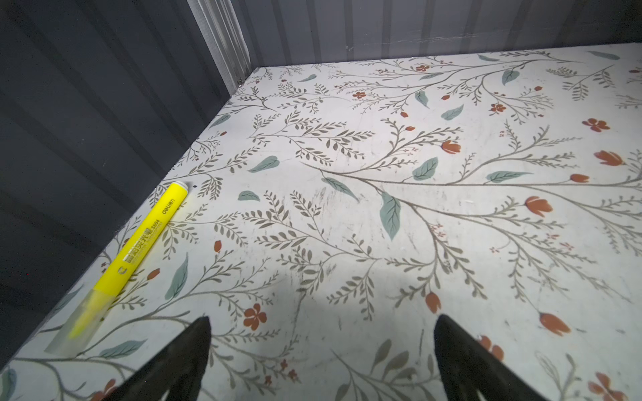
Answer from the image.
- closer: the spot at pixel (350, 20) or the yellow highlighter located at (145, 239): yellow highlighter located at (145, 239)
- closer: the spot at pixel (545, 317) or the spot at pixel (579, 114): spot at pixel (545, 317)
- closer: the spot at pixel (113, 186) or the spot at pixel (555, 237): spot at pixel (555, 237)
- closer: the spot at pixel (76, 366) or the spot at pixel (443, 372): spot at pixel (443, 372)
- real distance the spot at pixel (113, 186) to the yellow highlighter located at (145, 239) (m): 0.127
